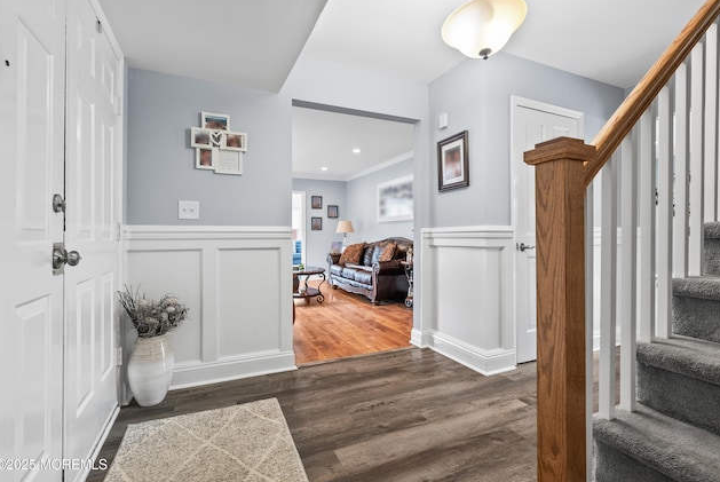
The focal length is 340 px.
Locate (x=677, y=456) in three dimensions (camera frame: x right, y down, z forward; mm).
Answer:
(777, 528, 835)

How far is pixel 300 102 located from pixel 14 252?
7.02 ft

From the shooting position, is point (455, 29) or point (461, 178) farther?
point (461, 178)

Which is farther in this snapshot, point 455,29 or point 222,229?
point 222,229

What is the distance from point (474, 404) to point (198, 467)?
150cm

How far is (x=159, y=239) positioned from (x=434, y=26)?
2.33m

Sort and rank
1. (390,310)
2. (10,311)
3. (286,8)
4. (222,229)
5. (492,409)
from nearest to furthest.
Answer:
(10,311), (286,8), (492,409), (222,229), (390,310)

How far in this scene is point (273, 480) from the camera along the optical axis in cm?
140

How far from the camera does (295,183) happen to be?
8.02 metres

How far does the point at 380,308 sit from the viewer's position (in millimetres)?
4826

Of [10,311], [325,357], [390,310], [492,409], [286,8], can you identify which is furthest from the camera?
[390,310]

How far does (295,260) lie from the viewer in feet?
27.5

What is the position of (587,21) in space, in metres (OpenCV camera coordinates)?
(1.54, -1.48, 2.31)

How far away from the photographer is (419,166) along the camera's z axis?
10.5 ft

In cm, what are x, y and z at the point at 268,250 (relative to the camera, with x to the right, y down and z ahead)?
(-68, 7, 255)

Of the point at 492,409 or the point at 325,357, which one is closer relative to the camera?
the point at 492,409

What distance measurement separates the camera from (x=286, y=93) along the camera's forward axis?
8.53 feet

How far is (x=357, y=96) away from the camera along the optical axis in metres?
2.88

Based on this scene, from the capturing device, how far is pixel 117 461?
1.52m

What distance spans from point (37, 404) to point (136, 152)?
1.65 metres

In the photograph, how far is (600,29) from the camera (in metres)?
2.40

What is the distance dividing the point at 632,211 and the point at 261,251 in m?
2.17

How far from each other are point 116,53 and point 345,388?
7.96 feet
